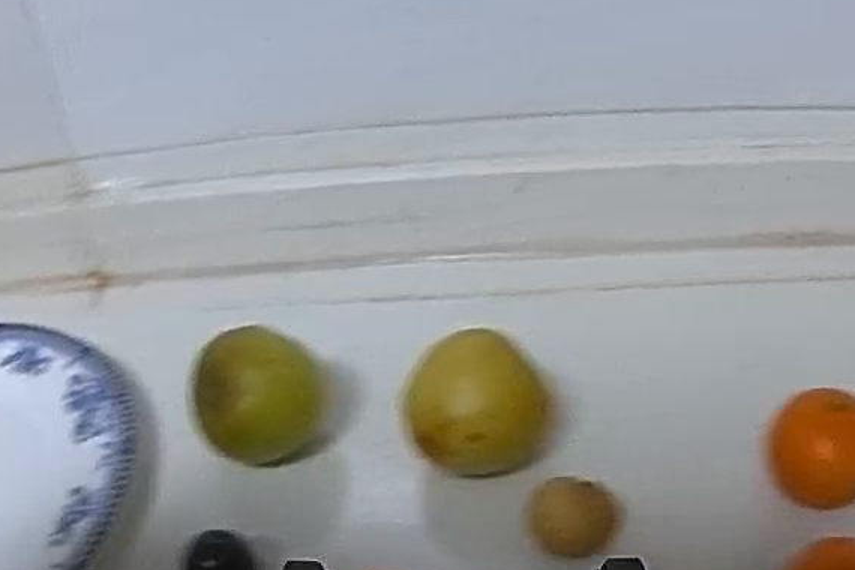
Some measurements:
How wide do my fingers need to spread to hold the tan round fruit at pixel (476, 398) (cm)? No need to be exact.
about 4 cm
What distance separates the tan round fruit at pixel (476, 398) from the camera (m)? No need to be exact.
about 0.29 m
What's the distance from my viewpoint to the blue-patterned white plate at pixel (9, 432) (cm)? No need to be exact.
about 35 cm
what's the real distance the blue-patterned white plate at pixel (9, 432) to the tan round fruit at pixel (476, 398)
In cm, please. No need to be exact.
about 20 cm
